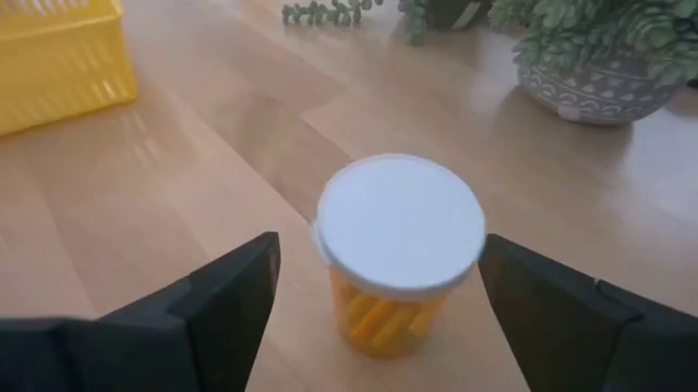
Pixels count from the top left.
Point (419, 254) has a depth from the camera of 8.8 centimetres.
The camera is separated from point (352, 305) by 10.4 centimetres.
Point (31, 237) and point (356, 308) are 16.6 centimetres apart.
